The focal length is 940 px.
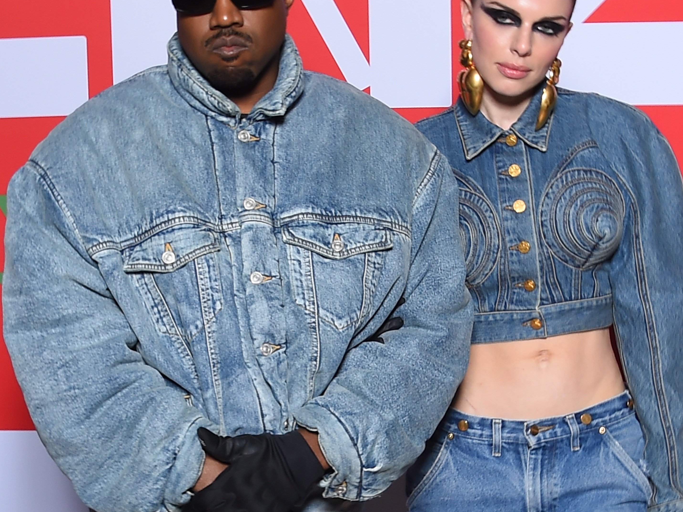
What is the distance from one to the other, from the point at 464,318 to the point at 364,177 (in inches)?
11.8

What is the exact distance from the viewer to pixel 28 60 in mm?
2555

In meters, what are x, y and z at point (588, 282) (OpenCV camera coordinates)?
(0.48, 0.05, 1.81)

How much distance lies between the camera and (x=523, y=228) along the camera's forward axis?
1.80 meters

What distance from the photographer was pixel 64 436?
56.2 inches

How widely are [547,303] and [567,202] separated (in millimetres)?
200

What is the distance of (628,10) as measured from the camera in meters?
2.34

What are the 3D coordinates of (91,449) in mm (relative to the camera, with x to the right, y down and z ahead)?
(-374, 291, 1422)

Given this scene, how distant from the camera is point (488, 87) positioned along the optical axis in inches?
73.3

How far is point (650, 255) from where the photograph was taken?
1.79 m

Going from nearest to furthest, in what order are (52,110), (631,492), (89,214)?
(89,214) → (631,492) → (52,110)

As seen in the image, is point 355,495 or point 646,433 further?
point 646,433

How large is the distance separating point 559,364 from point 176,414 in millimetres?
766

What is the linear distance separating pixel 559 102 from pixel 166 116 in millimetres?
808

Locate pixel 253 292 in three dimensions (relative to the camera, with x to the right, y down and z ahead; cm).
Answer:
(-14, 6, 148)

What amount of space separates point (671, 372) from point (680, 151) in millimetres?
790

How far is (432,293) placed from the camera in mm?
1565

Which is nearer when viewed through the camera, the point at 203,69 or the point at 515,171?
the point at 203,69

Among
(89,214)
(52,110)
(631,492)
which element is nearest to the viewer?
(89,214)

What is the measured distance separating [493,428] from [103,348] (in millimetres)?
752

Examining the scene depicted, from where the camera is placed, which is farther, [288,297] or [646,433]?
[646,433]

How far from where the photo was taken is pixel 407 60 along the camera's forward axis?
7.94ft

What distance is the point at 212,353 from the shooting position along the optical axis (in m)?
1.47
